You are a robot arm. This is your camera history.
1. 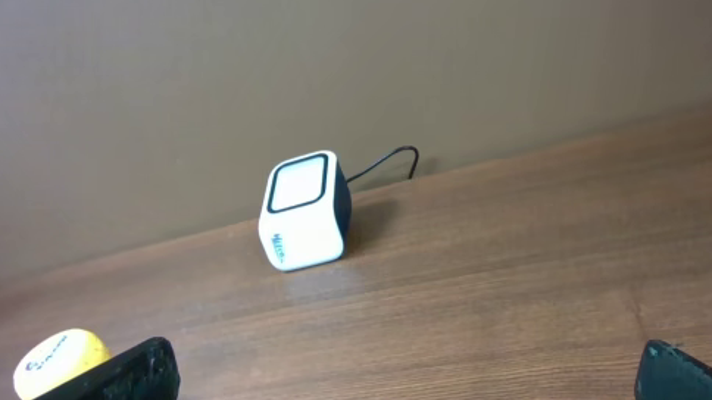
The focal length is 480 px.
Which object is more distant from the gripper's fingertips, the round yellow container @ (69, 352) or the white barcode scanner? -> white barcode scanner
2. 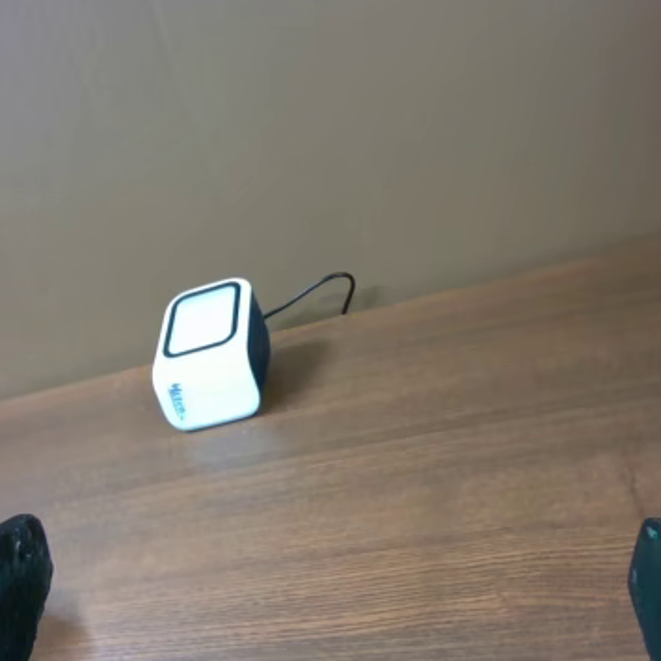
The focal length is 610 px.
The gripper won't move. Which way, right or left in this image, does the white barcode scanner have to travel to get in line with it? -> right
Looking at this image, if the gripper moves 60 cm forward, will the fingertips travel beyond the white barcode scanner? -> yes
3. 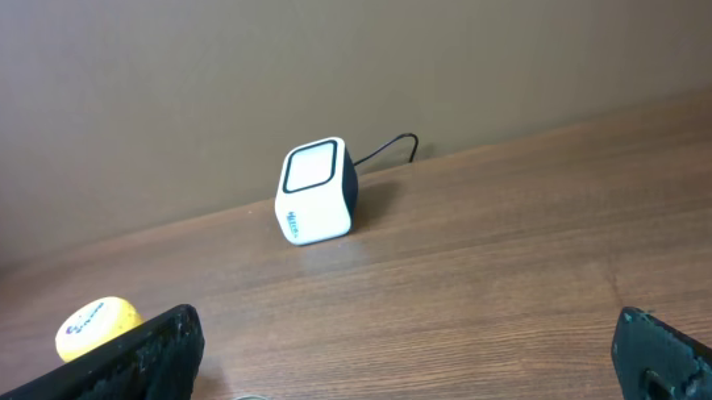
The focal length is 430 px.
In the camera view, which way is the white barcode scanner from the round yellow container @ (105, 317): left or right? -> right
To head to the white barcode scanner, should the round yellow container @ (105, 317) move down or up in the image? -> up
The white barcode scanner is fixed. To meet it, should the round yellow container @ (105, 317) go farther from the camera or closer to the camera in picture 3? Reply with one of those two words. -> farther
